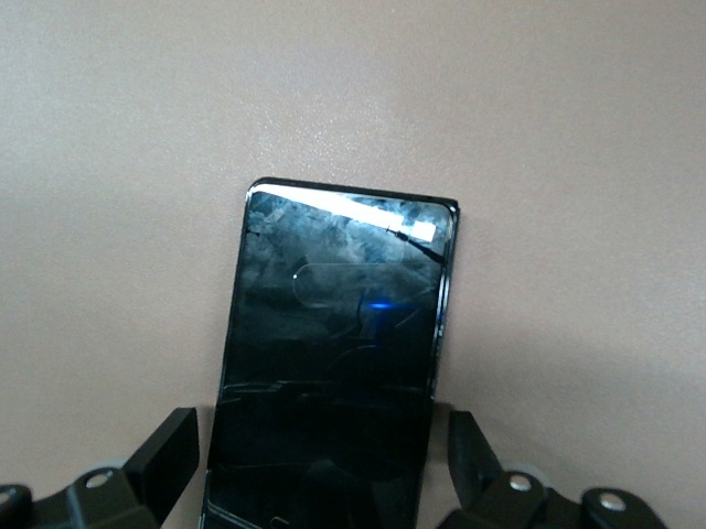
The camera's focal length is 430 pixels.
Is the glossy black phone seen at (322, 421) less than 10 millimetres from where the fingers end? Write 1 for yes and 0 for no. 0
